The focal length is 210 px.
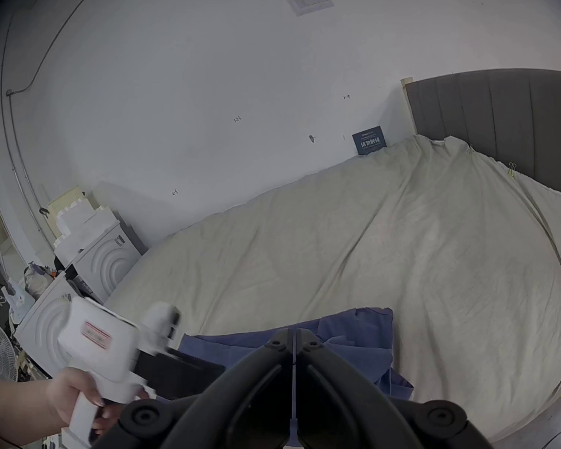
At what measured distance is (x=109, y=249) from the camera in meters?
1.25

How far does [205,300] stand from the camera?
0.53 meters

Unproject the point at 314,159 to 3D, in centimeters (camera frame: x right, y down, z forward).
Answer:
(19.2, -37.6, 117.9)

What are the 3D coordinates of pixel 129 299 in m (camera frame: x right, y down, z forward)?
(-0.720, 0.337, 0.800)

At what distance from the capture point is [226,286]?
54.3cm

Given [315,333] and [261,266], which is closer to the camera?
[315,333]

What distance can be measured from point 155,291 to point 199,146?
88.3 cm

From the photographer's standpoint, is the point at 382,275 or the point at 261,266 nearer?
the point at 382,275

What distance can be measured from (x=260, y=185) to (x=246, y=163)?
0.530ft

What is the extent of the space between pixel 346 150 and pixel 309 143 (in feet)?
0.71

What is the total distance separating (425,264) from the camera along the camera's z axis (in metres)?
0.32

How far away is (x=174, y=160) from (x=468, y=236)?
1496mm

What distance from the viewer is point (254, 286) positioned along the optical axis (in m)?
0.49

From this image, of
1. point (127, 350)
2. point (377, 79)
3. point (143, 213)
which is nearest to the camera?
point (127, 350)

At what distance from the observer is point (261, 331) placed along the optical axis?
0.36 meters

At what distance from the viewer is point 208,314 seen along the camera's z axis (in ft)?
1.54

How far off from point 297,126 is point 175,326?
3.725 ft

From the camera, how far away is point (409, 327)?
0.802 ft

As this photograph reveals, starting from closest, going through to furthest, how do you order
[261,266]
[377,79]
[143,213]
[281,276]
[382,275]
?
1. [382,275]
2. [281,276]
3. [261,266]
4. [377,79]
5. [143,213]

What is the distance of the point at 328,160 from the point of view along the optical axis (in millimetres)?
1170

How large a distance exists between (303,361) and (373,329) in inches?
8.86

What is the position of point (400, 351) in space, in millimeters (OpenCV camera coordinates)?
(163, 173, 222)

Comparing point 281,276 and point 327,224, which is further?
point 327,224
